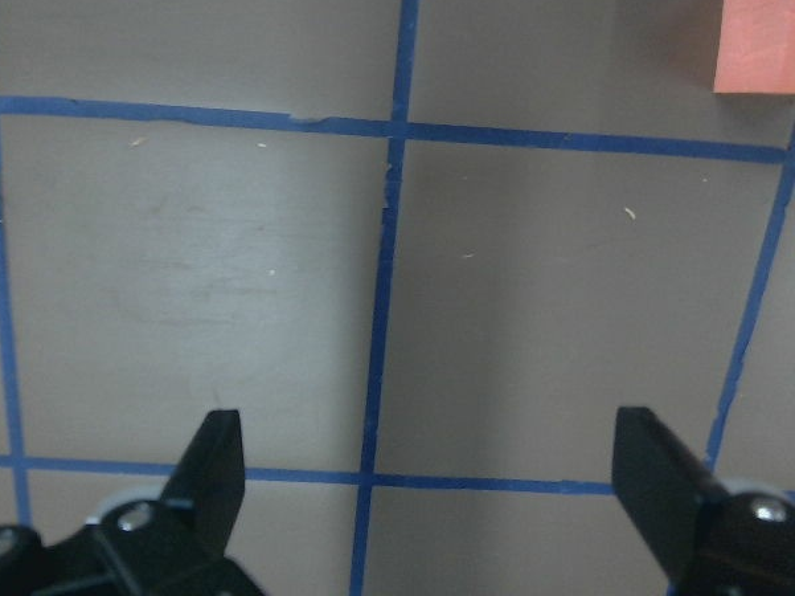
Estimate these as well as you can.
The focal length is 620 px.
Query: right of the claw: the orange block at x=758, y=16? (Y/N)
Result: Y
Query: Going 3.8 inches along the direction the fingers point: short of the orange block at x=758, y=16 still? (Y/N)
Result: Y
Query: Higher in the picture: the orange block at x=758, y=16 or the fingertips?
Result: the orange block at x=758, y=16
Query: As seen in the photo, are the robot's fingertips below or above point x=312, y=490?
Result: above
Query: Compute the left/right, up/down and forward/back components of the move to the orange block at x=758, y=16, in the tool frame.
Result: right by 7.0 inches; up by 5.4 inches; forward by 7.7 inches
